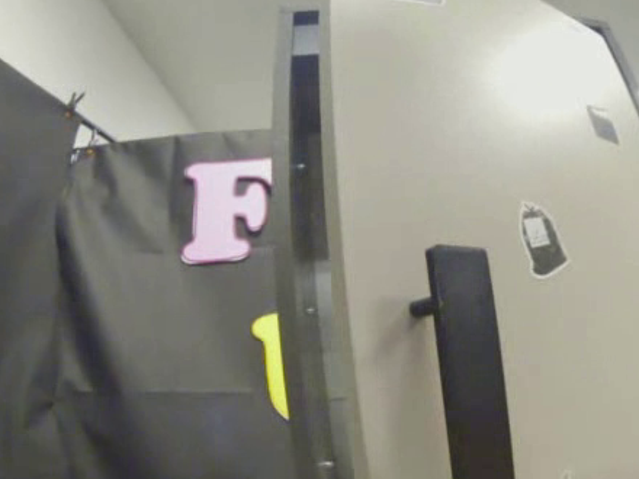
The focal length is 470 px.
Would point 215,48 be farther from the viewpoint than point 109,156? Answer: yes
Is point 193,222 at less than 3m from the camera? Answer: yes
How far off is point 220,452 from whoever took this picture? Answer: roughly 0.90m
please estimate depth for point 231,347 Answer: roughly 1.04m
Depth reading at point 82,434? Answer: roughly 0.89m
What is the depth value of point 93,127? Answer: roughly 1.49m
